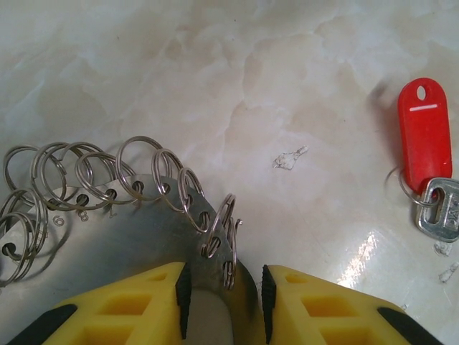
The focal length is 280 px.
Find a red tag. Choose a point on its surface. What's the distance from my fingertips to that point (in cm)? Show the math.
Where the fingertips would meet: pixel (227, 278), depth ≈ 9.4 cm
Red tag: pixel (424, 123), depth ≈ 11.4 cm
Ahead = object depth − fingertip depth = 11.4 − 9.4 = 2.0 cm
Right of the fingertips ≈ 8.1 cm
Down from the fingertips ≈ -5.5 cm
Distance = √(ahead² + right² + down²) = √(2.0² + 8.1² + (-5.5)²) = 10.0 cm
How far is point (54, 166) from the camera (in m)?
0.103
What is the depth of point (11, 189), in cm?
10.0
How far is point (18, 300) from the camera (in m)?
0.092
